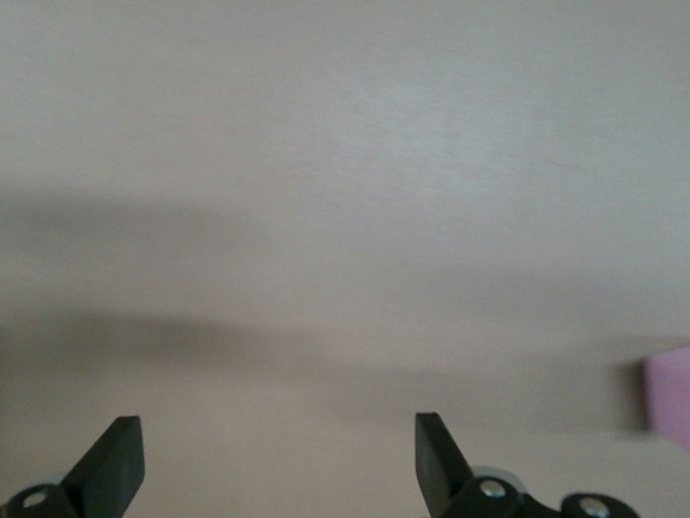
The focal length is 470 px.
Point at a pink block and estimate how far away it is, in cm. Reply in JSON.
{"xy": [669, 369], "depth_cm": 32.0}
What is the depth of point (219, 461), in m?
0.29
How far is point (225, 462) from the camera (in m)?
0.30
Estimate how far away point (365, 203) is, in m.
0.28
